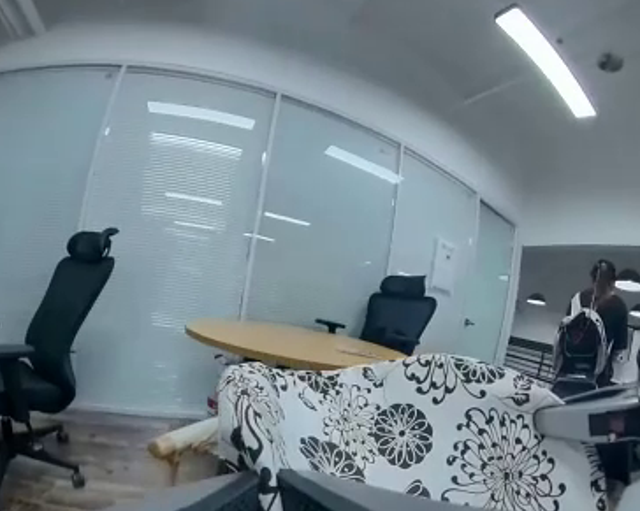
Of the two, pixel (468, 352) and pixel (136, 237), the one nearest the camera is pixel (136, 237).
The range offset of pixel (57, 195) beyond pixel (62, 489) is 75.2 centimeters.
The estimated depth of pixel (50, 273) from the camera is 111.3 centimeters.
